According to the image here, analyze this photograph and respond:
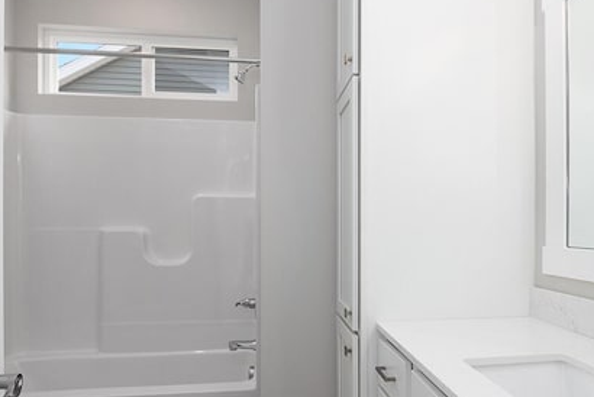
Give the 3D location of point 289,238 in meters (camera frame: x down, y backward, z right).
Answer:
(0.16, -1.75, -0.03)

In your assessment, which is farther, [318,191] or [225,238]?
[225,238]

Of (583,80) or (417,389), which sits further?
(583,80)

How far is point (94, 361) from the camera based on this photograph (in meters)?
2.55

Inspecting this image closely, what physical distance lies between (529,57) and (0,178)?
4.92 feet

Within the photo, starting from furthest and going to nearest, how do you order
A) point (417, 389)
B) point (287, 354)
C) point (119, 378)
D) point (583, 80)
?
point (119, 378) → point (287, 354) → point (583, 80) → point (417, 389)

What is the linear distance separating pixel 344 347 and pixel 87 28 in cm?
258

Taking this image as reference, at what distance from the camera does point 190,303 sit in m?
2.67

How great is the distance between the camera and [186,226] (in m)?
2.73

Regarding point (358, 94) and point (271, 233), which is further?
point (271, 233)

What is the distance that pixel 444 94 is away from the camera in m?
1.40

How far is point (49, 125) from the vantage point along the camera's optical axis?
2.68m

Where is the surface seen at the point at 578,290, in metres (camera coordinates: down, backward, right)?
(0.27, -1.21, 0.81)

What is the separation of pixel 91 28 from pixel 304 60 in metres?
1.83

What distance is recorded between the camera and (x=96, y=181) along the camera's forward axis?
8.83ft

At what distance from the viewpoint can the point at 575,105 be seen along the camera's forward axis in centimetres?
124

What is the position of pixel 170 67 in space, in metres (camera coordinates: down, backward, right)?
(-0.86, -3.05, -0.82)

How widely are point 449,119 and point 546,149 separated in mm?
316

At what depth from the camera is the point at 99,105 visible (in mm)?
2856

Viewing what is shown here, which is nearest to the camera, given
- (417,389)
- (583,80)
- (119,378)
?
(417,389)

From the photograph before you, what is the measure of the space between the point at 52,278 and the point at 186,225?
78 centimetres

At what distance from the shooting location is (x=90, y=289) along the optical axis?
2.62 metres

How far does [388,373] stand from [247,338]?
63.8 inches
